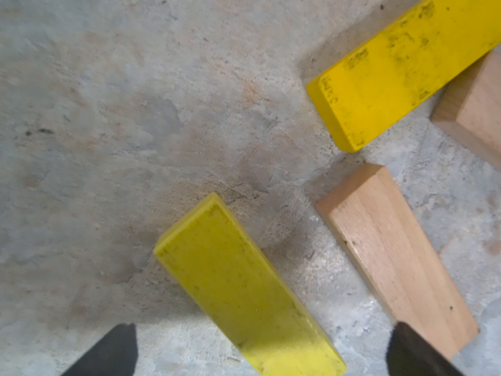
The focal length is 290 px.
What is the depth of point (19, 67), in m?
0.098
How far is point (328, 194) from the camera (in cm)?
12.1
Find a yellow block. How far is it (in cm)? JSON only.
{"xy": [207, 250], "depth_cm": 10.3}
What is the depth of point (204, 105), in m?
0.109
